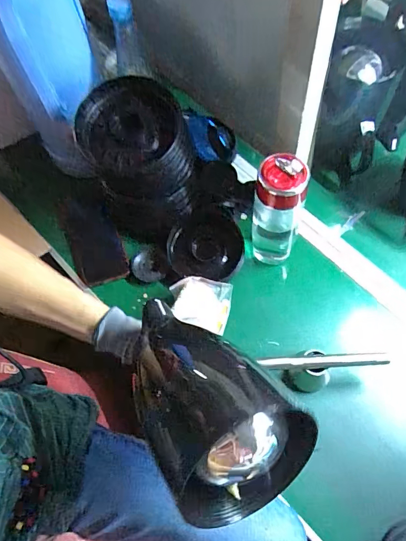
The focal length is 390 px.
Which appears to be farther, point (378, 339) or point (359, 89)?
point (359, 89)

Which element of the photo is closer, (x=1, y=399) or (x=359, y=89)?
(x=1, y=399)

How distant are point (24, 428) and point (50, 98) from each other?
442mm

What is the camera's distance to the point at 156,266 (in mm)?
645

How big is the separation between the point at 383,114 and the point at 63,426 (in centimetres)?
72.9

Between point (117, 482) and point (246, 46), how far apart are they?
2.338ft

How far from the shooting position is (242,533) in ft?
1.26

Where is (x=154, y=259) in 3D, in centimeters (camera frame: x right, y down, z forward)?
(-7.6, -1.0, 65.2)

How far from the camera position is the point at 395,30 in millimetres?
707

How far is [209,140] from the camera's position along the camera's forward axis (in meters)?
0.76

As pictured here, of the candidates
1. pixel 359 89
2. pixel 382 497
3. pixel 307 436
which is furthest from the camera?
pixel 359 89

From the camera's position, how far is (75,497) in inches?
17.18

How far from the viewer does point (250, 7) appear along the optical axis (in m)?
0.63

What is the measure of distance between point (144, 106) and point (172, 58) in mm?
332

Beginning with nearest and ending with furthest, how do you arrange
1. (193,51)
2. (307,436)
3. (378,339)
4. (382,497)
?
1. (307,436)
2. (382,497)
3. (378,339)
4. (193,51)

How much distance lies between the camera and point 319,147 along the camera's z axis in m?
0.74

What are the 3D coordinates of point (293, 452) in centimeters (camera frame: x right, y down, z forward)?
(8.0, 16.3, 31.4)

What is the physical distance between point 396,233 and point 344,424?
0.36 m

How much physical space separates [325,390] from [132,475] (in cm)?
29.4

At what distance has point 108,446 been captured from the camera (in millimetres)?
471

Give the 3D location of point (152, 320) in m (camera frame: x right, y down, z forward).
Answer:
(-0.050, 0.055, 0.398)

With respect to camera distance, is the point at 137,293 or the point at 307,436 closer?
the point at 307,436

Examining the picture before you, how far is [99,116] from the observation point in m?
0.58
